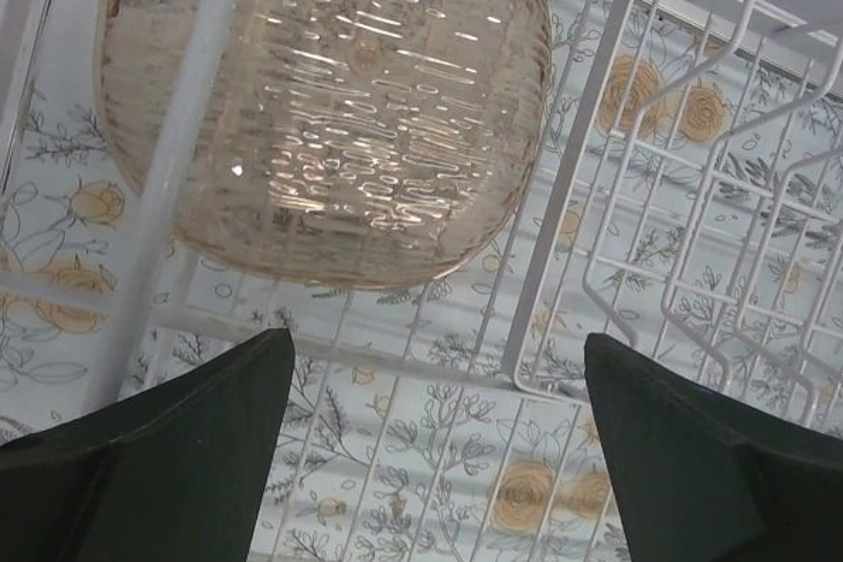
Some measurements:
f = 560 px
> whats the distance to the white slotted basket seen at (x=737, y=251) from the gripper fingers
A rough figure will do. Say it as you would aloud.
two hundred fourteen millimetres
